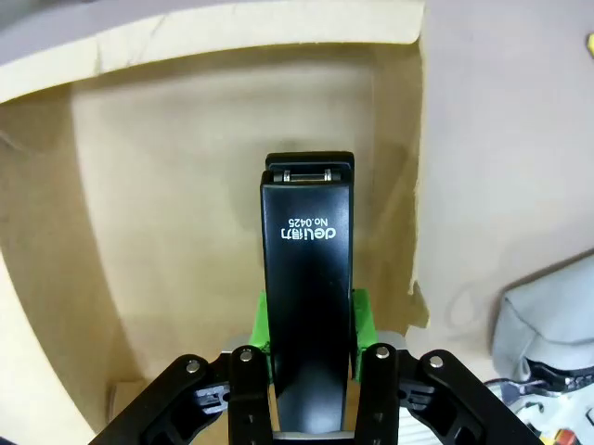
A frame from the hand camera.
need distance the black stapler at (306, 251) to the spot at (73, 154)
About 16.8 cm.
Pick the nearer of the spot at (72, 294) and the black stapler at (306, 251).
The black stapler at (306, 251).
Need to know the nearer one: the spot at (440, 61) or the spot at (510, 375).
The spot at (440, 61).
